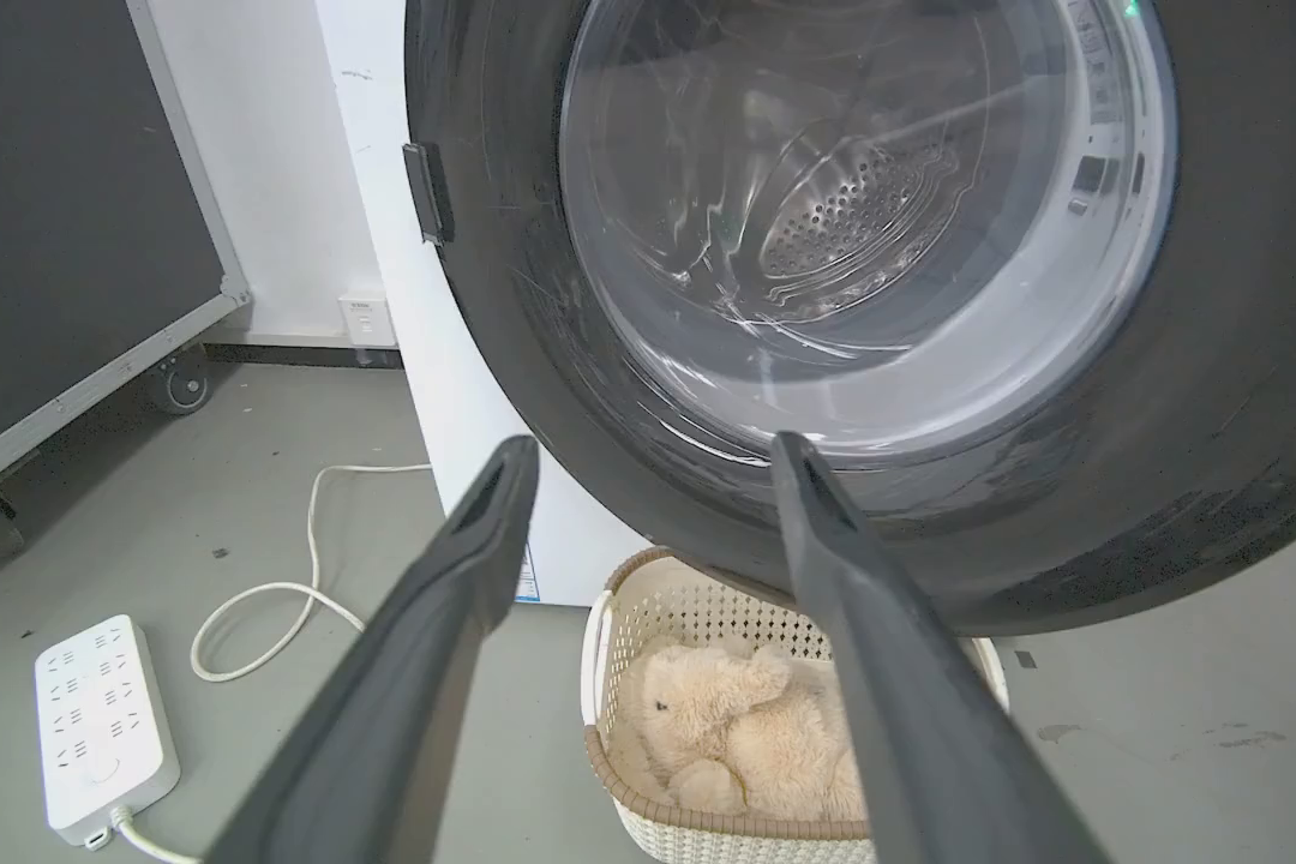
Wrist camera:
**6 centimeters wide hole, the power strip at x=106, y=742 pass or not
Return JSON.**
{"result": false}

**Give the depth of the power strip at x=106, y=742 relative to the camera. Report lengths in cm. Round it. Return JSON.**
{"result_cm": 51}

